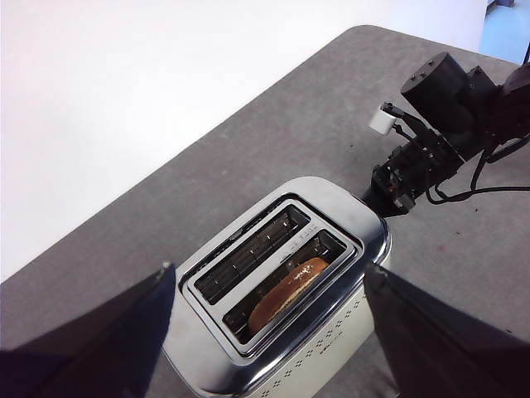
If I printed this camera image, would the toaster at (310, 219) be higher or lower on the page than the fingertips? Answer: higher
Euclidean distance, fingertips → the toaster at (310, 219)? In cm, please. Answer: 28.8
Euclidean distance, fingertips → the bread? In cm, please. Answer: 24.1
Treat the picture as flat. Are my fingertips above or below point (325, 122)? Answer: below
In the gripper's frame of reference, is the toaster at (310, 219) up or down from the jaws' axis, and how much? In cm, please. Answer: 9.5 down
